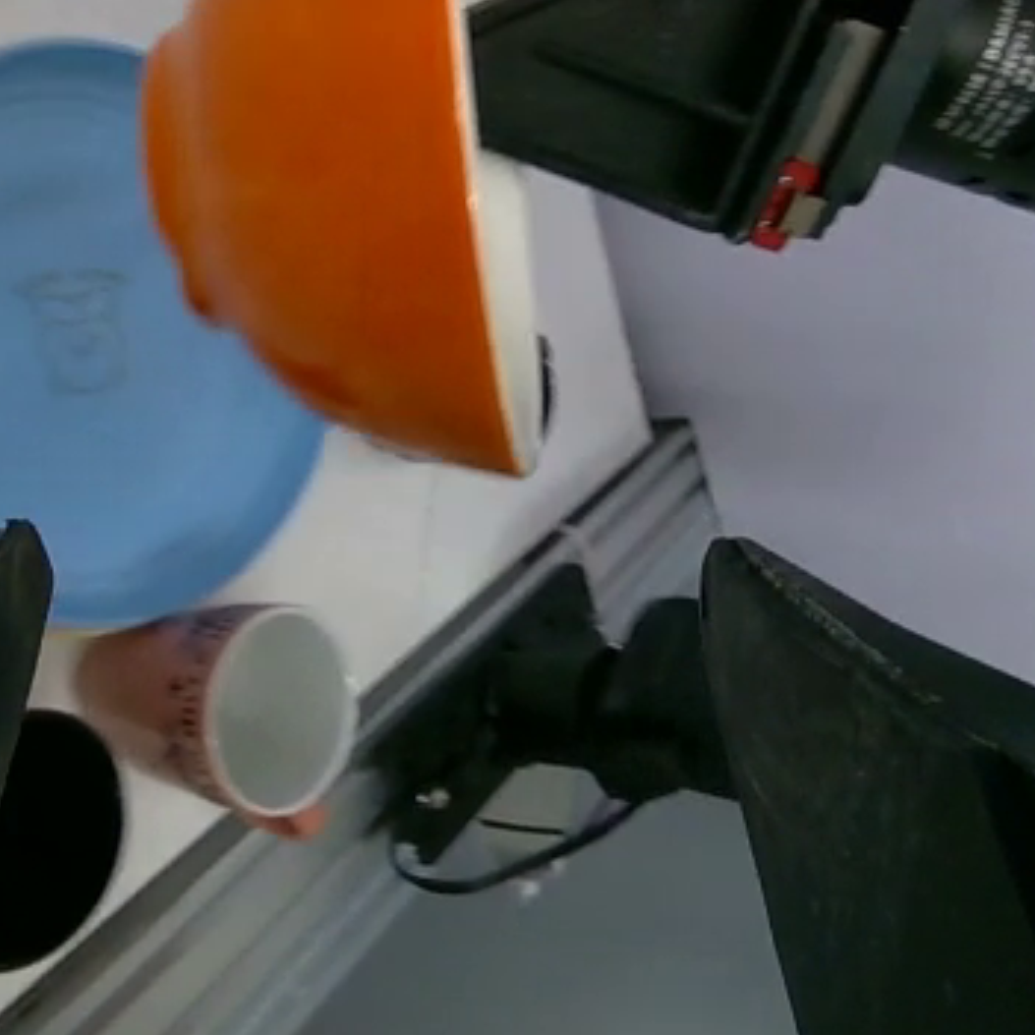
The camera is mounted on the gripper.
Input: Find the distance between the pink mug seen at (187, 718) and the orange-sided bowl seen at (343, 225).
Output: 24.2 cm.
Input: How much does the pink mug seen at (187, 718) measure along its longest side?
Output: 9.3 cm.
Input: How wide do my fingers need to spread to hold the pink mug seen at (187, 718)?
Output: 6.3 cm.
